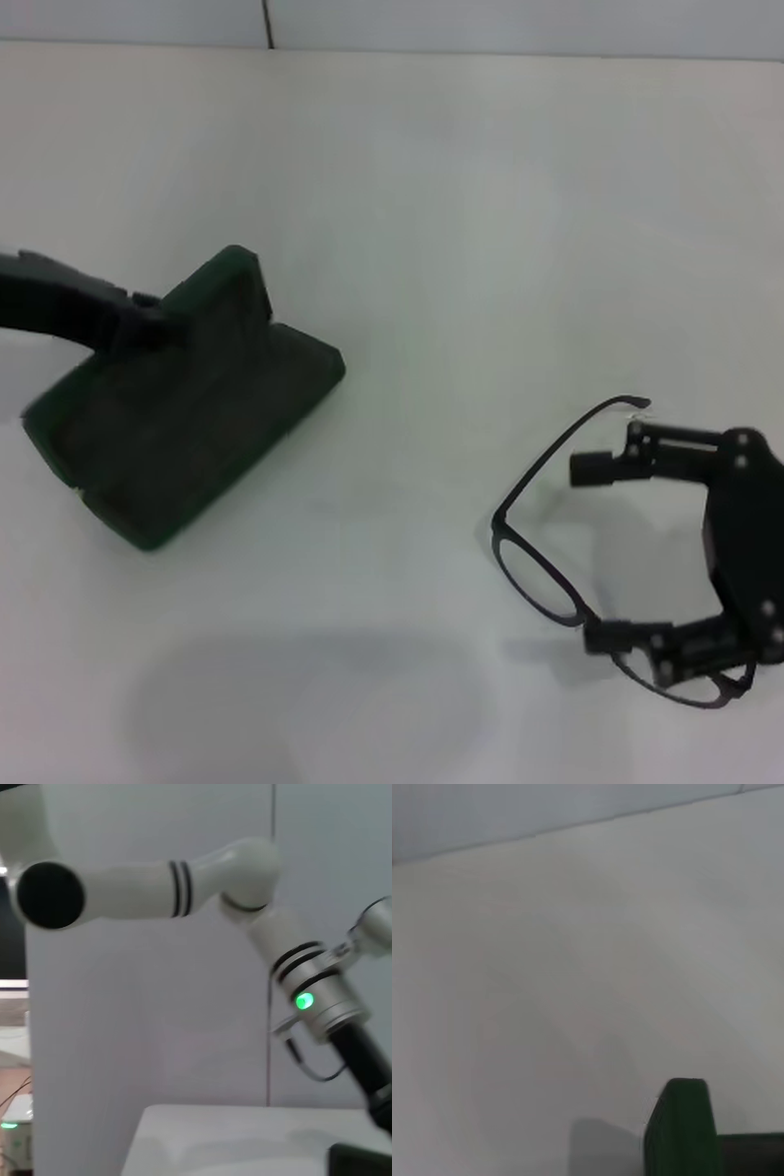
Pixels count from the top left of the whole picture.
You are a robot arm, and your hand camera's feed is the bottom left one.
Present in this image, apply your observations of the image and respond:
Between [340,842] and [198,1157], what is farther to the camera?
[340,842]

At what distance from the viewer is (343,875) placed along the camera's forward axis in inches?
29.74

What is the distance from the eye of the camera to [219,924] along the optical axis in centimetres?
75.5

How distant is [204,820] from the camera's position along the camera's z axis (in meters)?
0.743

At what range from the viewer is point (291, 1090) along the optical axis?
780mm

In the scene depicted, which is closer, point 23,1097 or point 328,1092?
point 328,1092

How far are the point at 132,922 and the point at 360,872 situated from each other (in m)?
0.350

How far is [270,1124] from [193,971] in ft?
0.813

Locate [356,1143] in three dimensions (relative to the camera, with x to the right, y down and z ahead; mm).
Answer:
(200, 205, 630)

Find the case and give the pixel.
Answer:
(370, 1162)

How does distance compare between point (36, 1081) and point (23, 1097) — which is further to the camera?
point (23, 1097)

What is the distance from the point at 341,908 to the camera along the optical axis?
76.0cm

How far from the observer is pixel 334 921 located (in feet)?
2.497

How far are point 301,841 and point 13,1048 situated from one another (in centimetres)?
74.6

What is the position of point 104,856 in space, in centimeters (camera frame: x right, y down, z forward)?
(-13.7, -18.5, 74.4)

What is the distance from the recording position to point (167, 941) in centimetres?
75.6

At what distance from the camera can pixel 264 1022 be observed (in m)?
0.771

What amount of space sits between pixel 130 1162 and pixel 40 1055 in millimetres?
277
